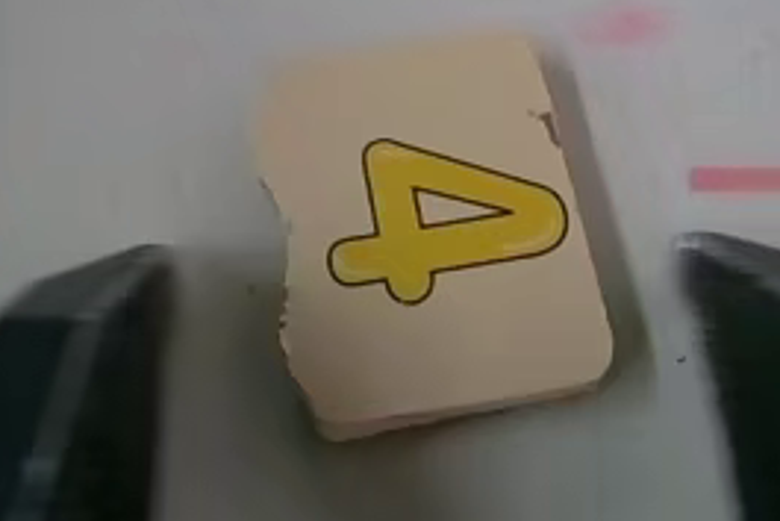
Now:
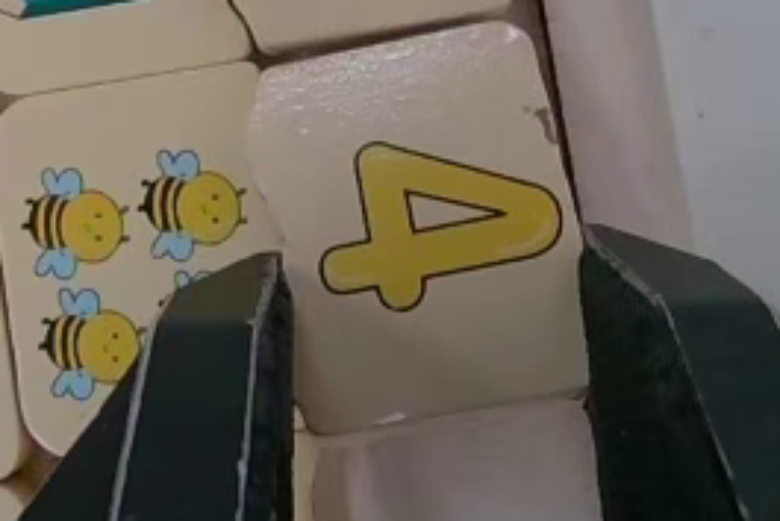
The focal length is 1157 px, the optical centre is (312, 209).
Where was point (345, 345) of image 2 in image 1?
moved
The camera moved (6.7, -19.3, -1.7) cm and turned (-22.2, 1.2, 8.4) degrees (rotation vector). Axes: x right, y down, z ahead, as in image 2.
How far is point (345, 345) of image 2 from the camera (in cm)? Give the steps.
In image 1: it moved, so can't triangulate
Estimated depth: about 10.4 cm
